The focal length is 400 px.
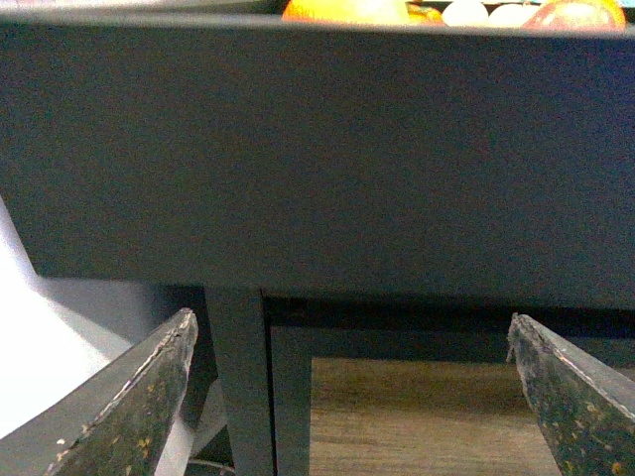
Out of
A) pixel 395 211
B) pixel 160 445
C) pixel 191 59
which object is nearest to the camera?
pixel 160 445

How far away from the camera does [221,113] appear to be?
0.15 metres

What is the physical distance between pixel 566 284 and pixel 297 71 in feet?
0.54

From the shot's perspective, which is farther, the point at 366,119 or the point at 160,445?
the point at 366,119

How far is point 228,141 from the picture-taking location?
0.527ft

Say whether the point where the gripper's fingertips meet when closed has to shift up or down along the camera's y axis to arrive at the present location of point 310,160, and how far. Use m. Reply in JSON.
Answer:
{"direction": "up", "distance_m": 0.056}

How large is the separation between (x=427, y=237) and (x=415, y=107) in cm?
6.1

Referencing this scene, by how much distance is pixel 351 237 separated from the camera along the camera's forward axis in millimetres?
185

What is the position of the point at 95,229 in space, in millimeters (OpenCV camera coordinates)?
(-104, -6, 185)

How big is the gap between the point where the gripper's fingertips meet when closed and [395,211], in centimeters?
8.8

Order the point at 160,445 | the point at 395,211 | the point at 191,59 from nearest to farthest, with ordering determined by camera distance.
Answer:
1. the point at 160,445
2. the point at 191,59
3. the point at 395,211

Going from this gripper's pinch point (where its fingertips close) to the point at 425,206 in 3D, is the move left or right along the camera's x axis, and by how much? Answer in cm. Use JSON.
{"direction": "right", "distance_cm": 3.9}

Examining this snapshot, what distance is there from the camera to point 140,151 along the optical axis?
0.535 ft

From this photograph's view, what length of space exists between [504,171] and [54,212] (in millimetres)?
201

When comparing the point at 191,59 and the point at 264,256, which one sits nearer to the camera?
the point at 191,59

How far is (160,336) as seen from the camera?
0.278ft

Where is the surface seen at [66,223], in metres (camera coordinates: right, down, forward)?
(-0.117, -0.009, 0.183)

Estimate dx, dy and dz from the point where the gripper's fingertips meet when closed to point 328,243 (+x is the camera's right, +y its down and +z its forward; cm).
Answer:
(-0.3, -2.1, 8.6)

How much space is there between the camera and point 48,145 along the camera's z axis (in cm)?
16.3

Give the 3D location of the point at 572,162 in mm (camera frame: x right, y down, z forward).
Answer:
(107, -33, 163)

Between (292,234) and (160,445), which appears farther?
(292,234)

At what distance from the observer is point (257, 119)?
15.6 cm

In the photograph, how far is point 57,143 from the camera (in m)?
0.16

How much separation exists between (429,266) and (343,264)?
0.04 meters

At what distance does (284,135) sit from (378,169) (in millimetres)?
42

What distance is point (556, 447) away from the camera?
0.08 meters
